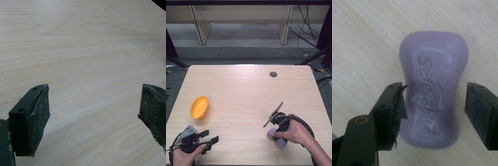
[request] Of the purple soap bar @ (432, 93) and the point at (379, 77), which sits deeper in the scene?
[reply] The point at (379, 77).
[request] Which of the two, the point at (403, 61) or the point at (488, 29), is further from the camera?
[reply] The point at (488, 29).
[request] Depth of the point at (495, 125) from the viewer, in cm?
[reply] Around 6.7 centimeters.
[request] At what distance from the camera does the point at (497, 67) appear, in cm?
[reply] Around 12.3 centimeters.
